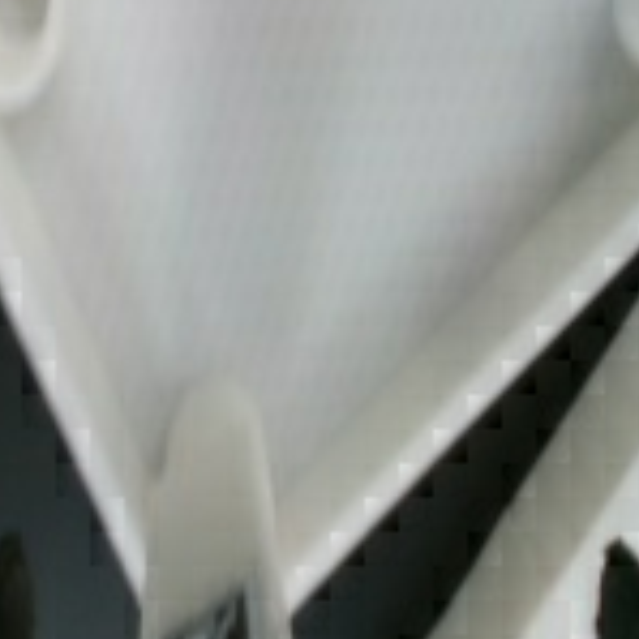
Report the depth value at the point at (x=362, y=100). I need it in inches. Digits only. 8.2
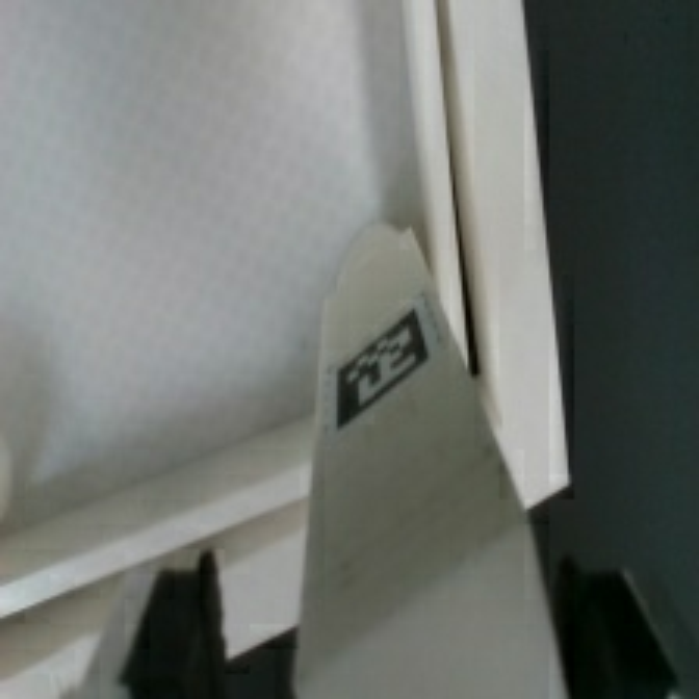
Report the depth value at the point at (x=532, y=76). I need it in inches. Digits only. 6.6
